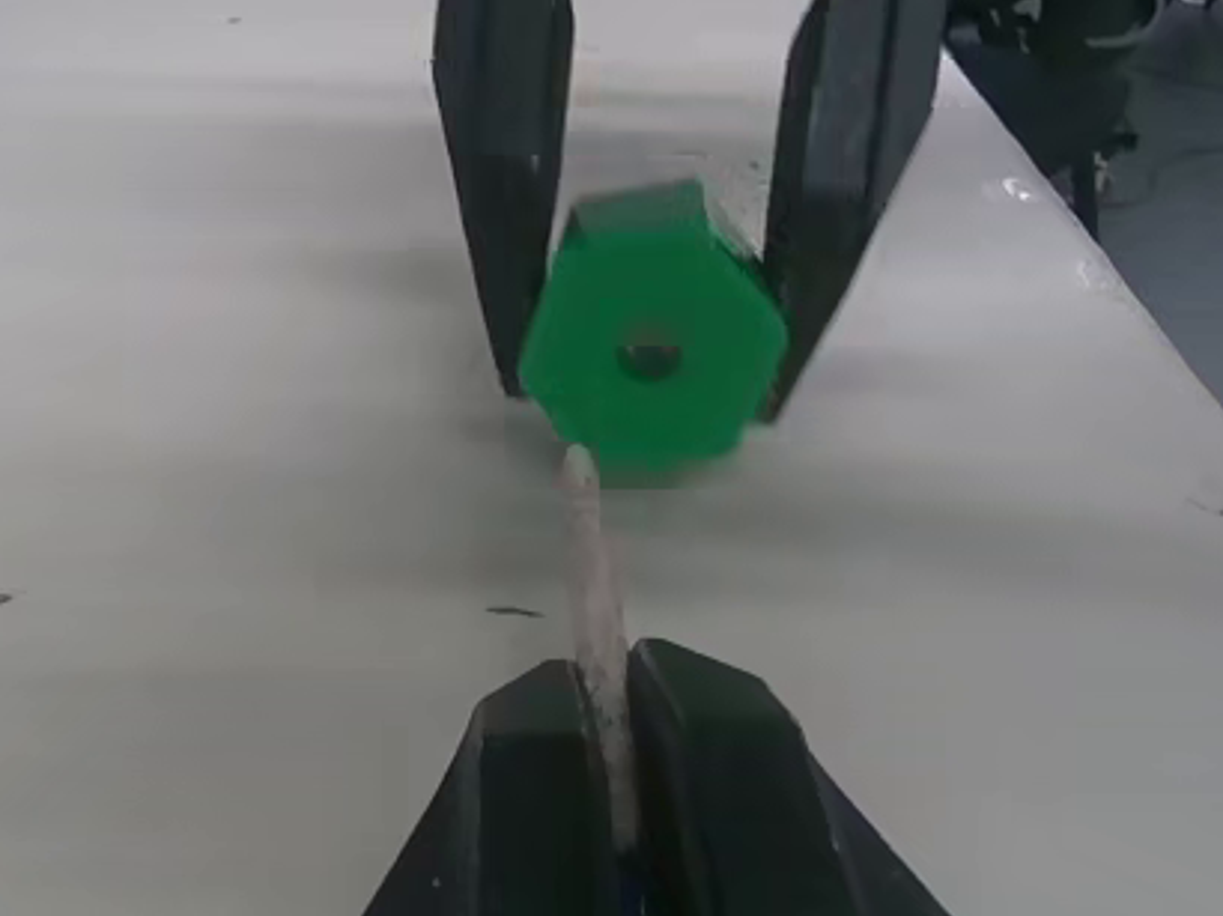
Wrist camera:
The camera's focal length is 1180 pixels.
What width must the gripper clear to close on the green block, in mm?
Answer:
I'd put it at 28 millimetres.
